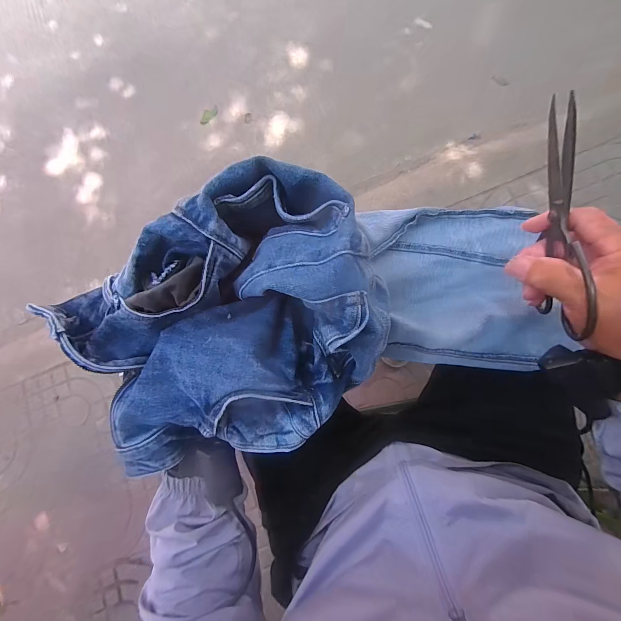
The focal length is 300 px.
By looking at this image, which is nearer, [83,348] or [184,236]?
[184,236]

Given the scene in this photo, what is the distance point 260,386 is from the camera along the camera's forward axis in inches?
9.81

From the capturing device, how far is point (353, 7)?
43.28 inches

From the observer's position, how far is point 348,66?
1.125 m

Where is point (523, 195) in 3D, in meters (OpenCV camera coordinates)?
(0.648, -0.351, 0.926)

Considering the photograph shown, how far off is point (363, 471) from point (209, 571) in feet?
0.683

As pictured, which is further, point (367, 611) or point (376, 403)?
point (376, 403)

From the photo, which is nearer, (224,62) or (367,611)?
(367,611)

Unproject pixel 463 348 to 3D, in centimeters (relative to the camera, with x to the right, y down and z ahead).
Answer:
(17.7, 4.3, 35.2)

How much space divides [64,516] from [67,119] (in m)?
1.385

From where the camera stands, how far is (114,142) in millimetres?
1162

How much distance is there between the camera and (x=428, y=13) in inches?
41.71

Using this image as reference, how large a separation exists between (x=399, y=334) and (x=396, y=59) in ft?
4.031

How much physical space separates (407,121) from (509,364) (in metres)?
1.047

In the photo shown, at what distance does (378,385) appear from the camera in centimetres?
88.7

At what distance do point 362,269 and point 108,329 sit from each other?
0.236 m

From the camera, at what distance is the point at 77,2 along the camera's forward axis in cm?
122.8

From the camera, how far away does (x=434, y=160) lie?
3.394 feet

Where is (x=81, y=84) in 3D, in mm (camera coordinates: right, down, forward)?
(-883, -873, 1174)

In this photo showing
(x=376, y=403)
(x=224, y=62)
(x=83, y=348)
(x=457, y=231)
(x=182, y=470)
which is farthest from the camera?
(x=224, y=62)

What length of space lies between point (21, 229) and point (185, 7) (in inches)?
41.44

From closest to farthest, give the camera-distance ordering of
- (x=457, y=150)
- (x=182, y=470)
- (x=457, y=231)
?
1. (x=182, y=470)
2. (x=457, y=231)
3. (x=457, y=150)

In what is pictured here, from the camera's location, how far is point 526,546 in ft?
0.806
